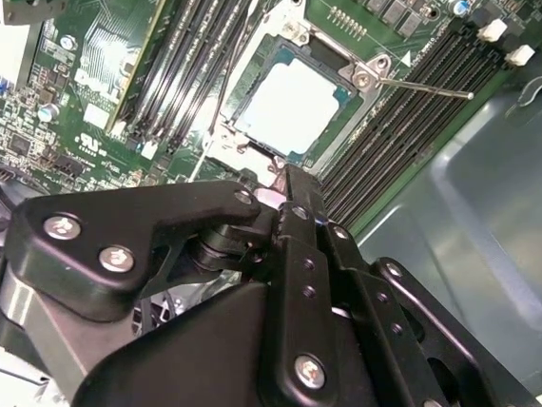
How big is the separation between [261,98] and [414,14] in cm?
8.7

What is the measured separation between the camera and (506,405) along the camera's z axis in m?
0.08

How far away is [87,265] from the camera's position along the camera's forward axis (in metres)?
0.06

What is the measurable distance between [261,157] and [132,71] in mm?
87

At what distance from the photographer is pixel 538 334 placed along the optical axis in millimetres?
131

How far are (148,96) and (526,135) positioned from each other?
201 millimetres

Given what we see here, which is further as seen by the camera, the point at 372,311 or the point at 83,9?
the point at 83,9

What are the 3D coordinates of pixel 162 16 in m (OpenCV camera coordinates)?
(-0.050, -0.085, 0.171)

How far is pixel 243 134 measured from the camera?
0.23 metres

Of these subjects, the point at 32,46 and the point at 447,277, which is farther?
the point at 32,46

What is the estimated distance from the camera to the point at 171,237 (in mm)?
92

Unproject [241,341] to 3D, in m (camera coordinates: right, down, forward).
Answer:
(-0.005, 0.026, 0.070)

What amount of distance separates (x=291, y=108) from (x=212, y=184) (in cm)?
11.5

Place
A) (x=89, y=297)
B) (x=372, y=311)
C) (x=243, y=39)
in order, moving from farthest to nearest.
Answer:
(x=243, y=39), (x=372, y=311), (x=89, y=297)

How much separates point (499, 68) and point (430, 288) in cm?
12.3

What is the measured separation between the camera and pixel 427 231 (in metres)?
0.21

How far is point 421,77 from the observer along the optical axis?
20.6 centimetres

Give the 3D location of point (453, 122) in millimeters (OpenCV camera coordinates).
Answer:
(107, -48, 221)

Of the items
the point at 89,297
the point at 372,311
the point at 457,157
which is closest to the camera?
the point at 89,297

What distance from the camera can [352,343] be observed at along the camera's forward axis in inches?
3.30

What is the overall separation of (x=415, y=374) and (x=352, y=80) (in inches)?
6.55

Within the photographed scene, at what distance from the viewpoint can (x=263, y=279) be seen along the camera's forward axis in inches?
3.80
